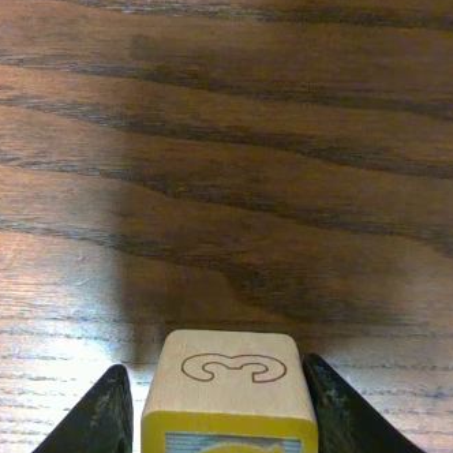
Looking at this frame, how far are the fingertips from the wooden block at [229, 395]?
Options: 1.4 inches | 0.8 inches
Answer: 0.8 inches
